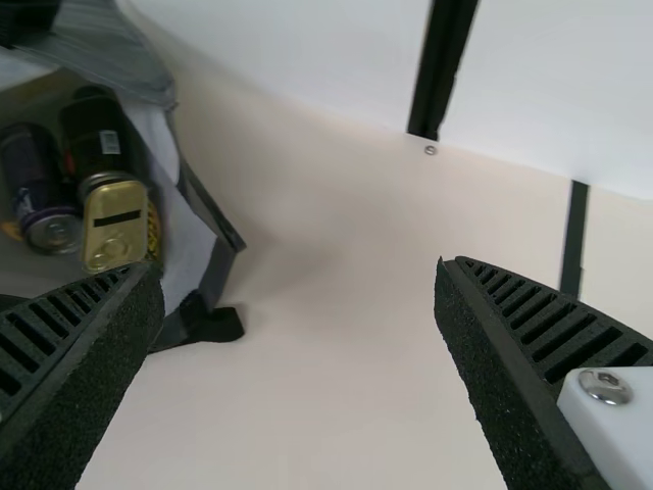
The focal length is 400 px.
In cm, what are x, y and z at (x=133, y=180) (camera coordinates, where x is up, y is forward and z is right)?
(6.2, 38.7, -18.9)

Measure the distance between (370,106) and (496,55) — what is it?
0.153 meters

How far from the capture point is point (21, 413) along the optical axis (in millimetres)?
62

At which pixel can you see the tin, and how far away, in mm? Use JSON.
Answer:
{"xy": [114, 225], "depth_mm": 360}

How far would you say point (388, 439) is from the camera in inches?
12.04

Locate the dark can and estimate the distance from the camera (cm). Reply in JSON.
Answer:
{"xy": [39, 179], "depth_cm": 38.1}

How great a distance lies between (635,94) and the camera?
353mm

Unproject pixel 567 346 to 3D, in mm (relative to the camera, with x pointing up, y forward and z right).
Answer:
(-19, 75, 45)

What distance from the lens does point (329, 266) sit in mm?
388

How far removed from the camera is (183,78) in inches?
21.61

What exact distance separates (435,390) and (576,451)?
11.34 inches

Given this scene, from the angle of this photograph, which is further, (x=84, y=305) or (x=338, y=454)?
(x=338, y=454)

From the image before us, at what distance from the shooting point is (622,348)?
7.2cm

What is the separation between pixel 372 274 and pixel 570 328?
304mm

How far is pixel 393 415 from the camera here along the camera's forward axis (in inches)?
12.39

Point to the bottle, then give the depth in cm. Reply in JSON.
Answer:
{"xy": [94, 133], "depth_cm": 40.0}

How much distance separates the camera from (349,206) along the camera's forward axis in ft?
1.400

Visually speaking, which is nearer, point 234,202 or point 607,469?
point 607,469

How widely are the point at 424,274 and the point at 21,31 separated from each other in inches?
13.61
